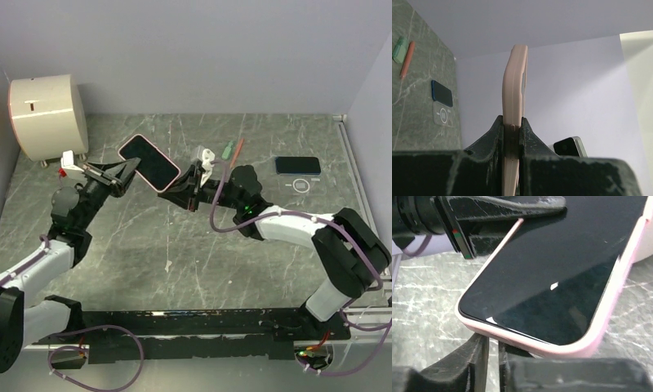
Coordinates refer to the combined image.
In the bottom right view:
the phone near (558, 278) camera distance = 105 mm
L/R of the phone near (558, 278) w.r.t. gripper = Right
